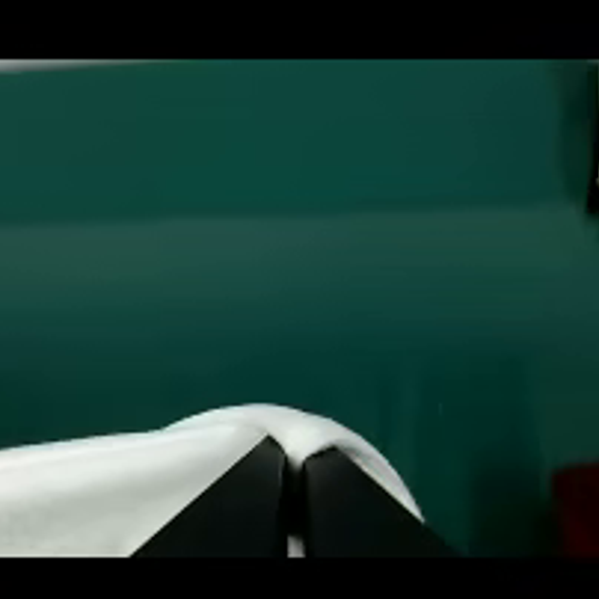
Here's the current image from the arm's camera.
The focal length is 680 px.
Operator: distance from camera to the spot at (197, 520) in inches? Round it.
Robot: 4 in
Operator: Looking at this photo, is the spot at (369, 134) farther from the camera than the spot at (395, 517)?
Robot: yes
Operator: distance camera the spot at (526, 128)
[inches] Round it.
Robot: 27 in
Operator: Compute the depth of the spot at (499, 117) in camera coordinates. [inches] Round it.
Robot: 27 in
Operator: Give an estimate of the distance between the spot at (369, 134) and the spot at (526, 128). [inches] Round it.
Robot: 6 in
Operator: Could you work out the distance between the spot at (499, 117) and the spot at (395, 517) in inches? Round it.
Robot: 25 in
